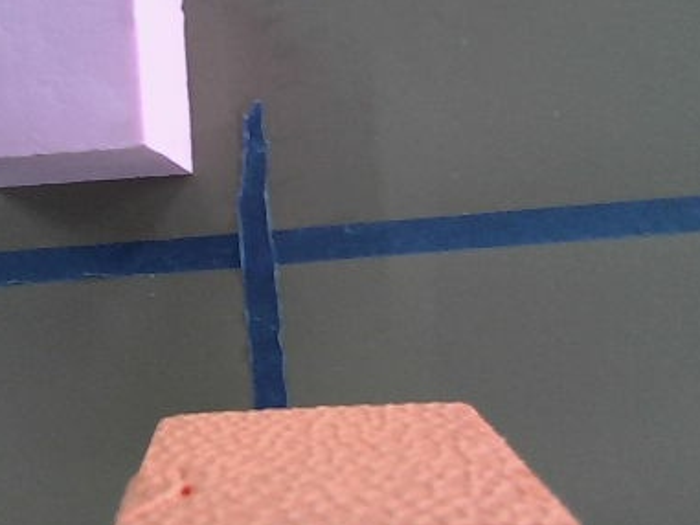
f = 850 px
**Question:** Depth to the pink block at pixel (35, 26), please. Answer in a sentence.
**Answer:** It's roughly 181 millimetres from the lens.

